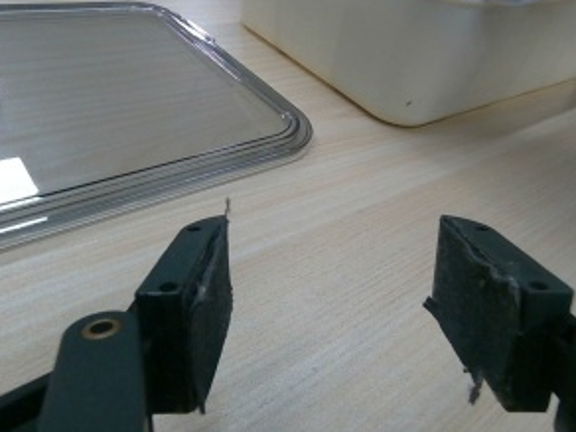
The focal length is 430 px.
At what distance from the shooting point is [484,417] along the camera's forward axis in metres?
0.13

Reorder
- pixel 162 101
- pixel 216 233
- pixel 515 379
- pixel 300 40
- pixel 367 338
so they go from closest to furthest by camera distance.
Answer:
pixel 515 379 < pixel 216 233 < pixel 367 338 < pixel 162 101 < pixel 300 40

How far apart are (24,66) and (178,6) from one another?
0.15 meters

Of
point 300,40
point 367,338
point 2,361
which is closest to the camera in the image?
point 2,361

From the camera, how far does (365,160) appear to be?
228mm

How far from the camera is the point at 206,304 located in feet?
0.26

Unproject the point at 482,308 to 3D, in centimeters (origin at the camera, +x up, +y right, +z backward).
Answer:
(-1.8, 3.7, -8.0)

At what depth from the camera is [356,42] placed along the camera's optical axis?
247 millimetres

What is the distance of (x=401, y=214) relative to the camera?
0.20 metres

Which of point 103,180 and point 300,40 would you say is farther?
point 300,40

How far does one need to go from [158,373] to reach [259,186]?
13.1 centimetres

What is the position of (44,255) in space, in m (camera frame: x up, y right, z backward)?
(-0.014, -0.083, -0.148)

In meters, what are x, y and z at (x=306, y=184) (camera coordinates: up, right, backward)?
(0.015, 0.009, -0.203)

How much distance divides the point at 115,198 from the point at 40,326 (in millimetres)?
60

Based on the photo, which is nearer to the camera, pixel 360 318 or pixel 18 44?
pixel 360 318

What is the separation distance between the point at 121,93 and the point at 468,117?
22.2cm

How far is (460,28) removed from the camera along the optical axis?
0.21m

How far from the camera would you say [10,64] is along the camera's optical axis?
0.24m

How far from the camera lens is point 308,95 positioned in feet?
0.89

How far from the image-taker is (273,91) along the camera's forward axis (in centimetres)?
26.0

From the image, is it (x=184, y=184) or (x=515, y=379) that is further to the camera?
(x=184, y=184)

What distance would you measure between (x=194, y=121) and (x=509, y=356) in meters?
0.19

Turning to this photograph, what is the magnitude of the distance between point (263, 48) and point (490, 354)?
0.941 feet
